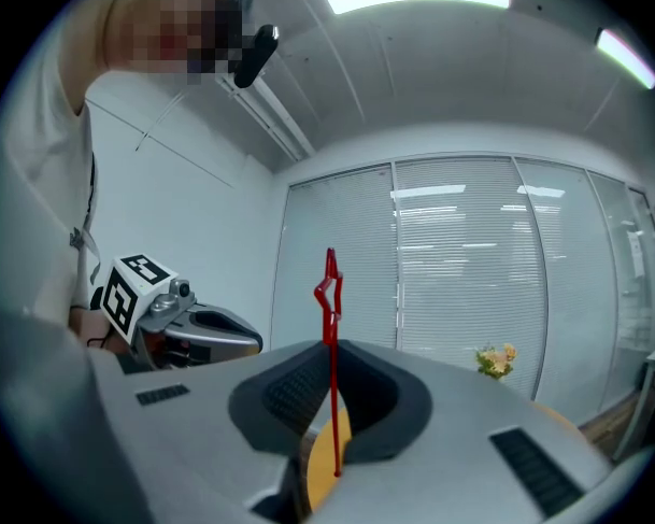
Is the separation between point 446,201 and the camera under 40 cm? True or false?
False

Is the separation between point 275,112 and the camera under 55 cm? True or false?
False

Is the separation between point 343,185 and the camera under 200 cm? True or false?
True

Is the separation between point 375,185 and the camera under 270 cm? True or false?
True

